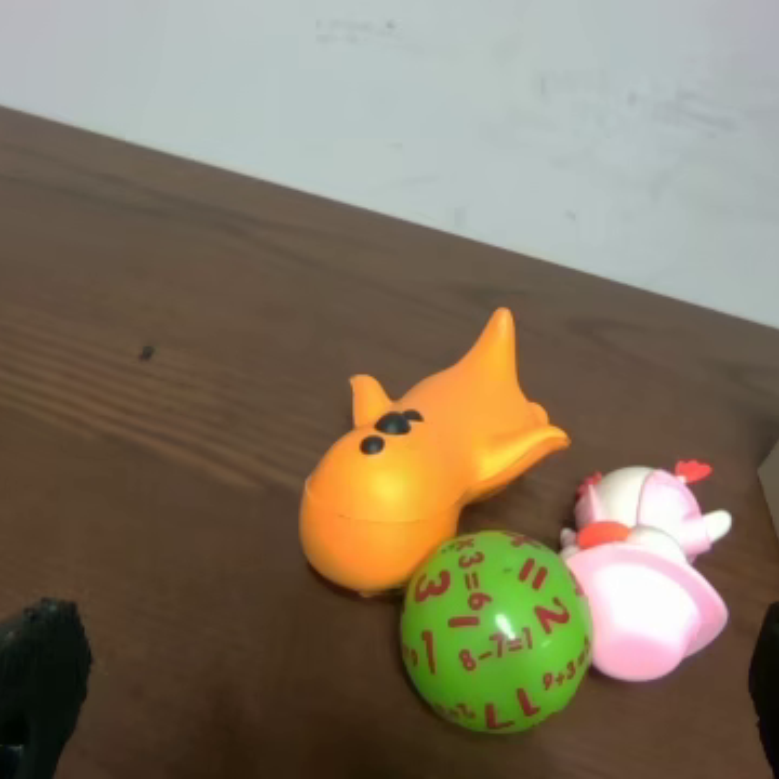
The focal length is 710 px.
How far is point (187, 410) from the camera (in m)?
0.353
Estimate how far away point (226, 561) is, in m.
0.285
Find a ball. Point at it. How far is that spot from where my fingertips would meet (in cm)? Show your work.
Where the fingertips would meet: at (400, 639), depth ~ 9.5 cm
Ball: at (498, 635), depth ~ 21.3 cm
Forward = object depth - fingertip depth = 21.3 - 9.5 = 11.8 cm
Right of the fingertips ~ 2.8 cm
Down from the fingertips ~ 4.0 cm
Straight-line distance = sqrt(forward**2 + right**2 + down**2) = sqrt(11.8**2 + 2.8**2 + 4.0**2) = 12.8 cm
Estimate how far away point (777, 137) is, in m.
0.509
